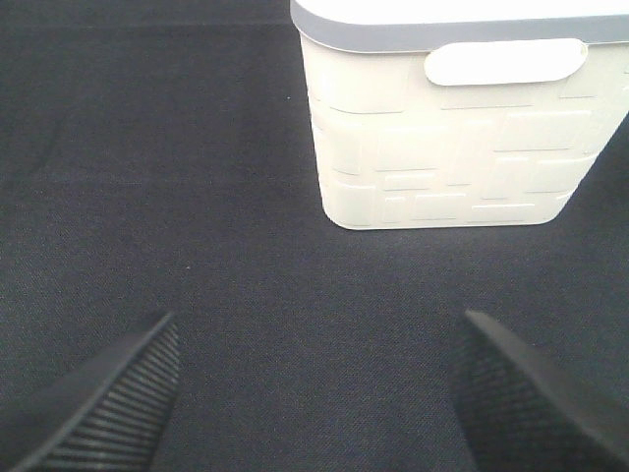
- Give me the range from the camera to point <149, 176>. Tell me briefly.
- From the viewpoint of this photo, point <149, 176> is 48.7 cm away.
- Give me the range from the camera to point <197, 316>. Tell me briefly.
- From the viewpoint of this photo, point <197, 316> is 39.1 cm away.
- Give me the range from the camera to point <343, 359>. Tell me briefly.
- From the viewpoint of this photo, point <343, 359> is 36.9 cm away.
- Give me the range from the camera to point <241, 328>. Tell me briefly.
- From the viewpoint of this photo, point <241, 328> is 38.5 cm away.
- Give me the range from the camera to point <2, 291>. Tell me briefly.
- From the viewpoint of this photo, point <2, 291> is 40.6 cm away.
